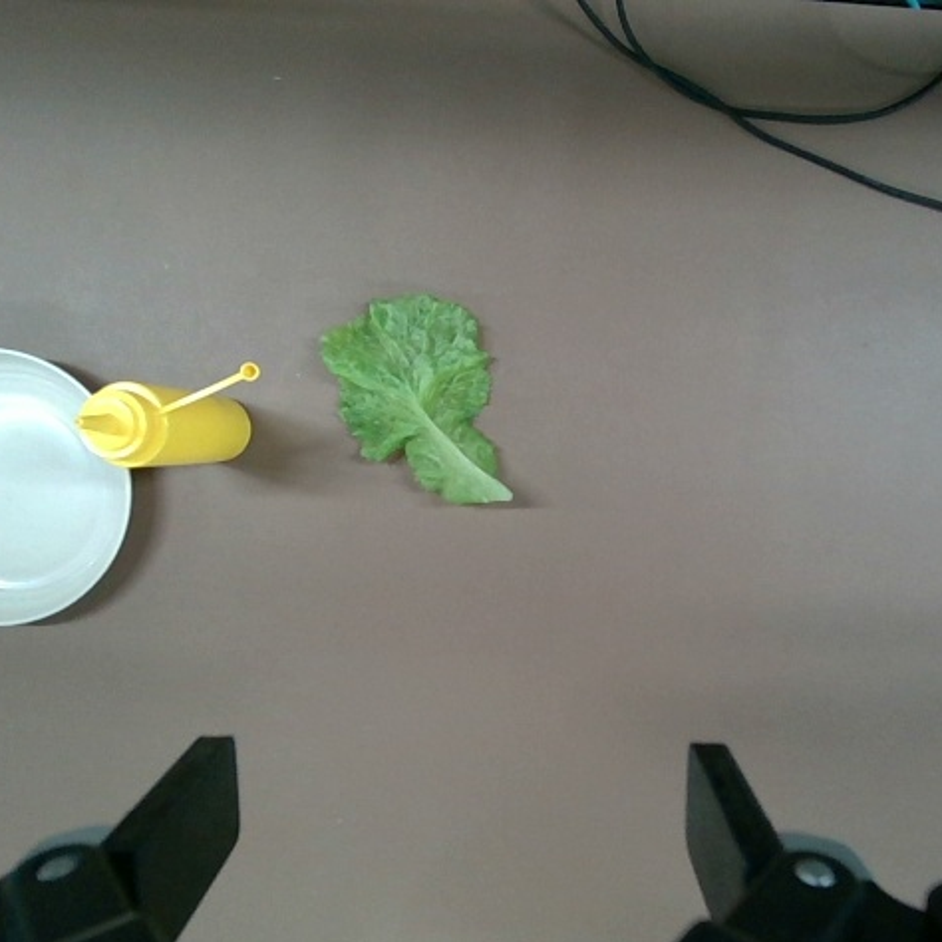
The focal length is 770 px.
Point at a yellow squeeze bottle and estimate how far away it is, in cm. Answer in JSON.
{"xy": [142, 426], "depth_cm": 41.4}
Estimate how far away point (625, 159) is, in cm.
55.2
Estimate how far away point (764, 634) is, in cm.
56.9
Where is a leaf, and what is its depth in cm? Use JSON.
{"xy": [406, 362], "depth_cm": 54.4}
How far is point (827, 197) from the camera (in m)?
0.55
